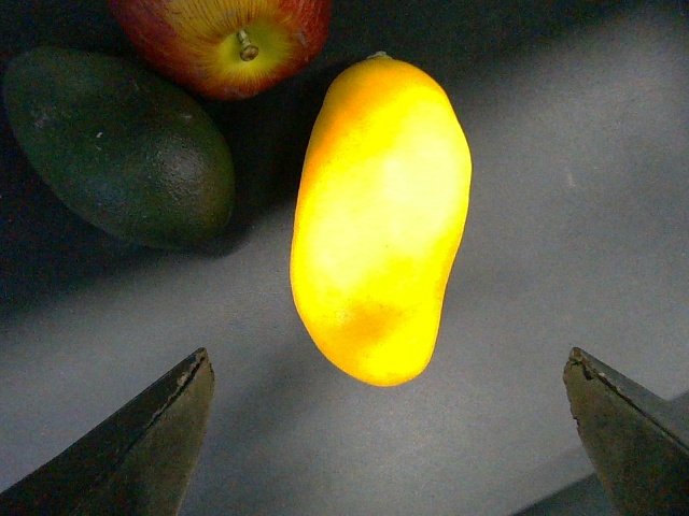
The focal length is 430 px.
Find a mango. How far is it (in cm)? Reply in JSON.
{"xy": [380, 214], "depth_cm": 13.5}
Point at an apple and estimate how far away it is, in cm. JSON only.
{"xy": [221, 38], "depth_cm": 14.0}
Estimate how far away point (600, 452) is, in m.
0.087
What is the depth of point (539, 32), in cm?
19.9
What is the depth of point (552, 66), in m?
0.199
